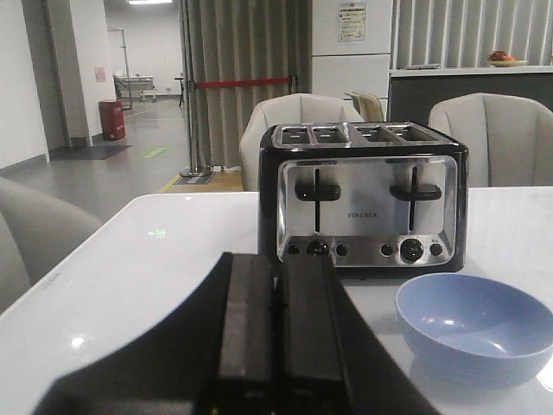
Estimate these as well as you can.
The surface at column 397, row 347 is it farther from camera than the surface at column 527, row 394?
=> yes
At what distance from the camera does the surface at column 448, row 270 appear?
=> 530 mm
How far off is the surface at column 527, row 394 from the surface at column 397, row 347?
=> 114 mm
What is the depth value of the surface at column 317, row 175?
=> 507 mm
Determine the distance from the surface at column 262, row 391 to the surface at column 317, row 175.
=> 441 mm
